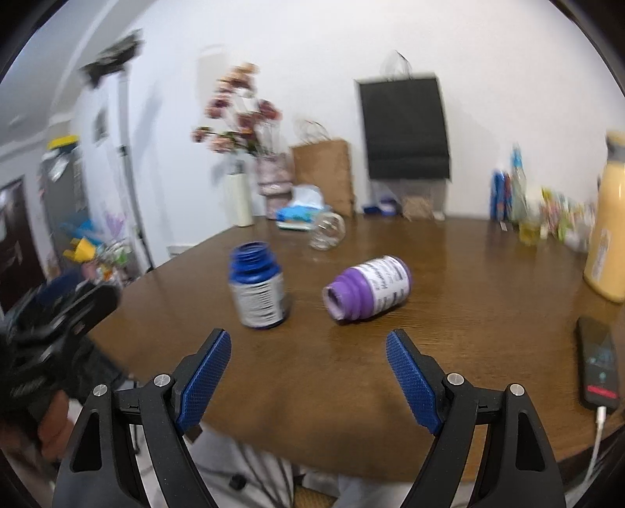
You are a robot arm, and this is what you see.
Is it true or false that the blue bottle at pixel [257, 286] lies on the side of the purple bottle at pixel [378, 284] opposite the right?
True
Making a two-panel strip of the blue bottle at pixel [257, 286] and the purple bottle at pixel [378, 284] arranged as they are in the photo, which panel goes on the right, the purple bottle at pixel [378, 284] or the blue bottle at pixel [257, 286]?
The purple bottle
